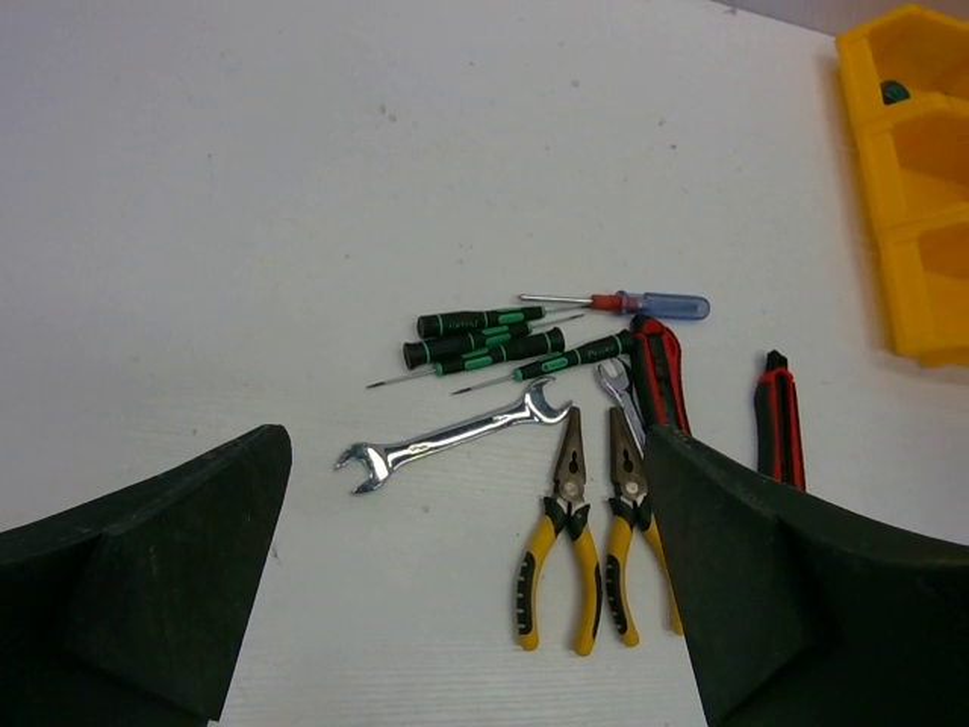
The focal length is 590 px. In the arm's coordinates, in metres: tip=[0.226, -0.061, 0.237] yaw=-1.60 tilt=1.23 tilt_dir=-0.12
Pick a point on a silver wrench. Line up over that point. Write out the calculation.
Silver wrench: at (451, 439)
Where the gripper would land: (386, 520)
Offset right in the picture ≈ 0.040 m
Offset up in the picture ≈ 0.054 m
Picture right, in the arm's axes = (cos(yaw), sin(yaw)) = (cos(-1.60), sin(-1.60)) = (-0.029, -1.000)
Picture up, in the arm's axes = (-sin(yaw), cos(yaw)) = (1.000, -0.029)
Move = offset right × picture right + offset up × picture up = 0.040 × (-0.029, -1.000) + 0.054 × (1.000, -0.029) = (0.053, -0.042) m
Goal = tip + move = (0.226, -0.061) + (0.053, -0.042) = (0.279, -0.103) m
Length of the move = √(0.053² + (-0.042)²) = 0.068 m
Lined up already (within 0.02 m)? 0.068 ≥ 0.02, so no
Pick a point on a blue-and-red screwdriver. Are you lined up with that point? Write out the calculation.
Blue-and-red screwdriver: at (644, 303)
Where the gripper would land: (386, 520)
Offset right in the picture ≈ 0.191 m
Offset up in the picture ≈ 0.170 m
Picture right, in the arm's axes = (cos(yaw), sin(yaw)) = (cos(-1.60), sin(-1.60)) = (-0.029, -1.000)
Picture up, in the arm's axes = (-sin(yaw), cos(yaw)) = (1.000, -0.029)
Move = offset right × picture right + offset up × picture up = 0.191 × (-0.029, -1.000) + 0.170 × (1.000, -0.029) = (0.164, -0.196) m
Goal = tip + move = (0.226, -0.061) + (0.164, -0.196) = (0.390, -0.257) m
Length of the move = √(0.164² + (-0.196)²) = 0.256 m
Lined up (within 0.02 m)? 0.256 ≥ 0.02, so no
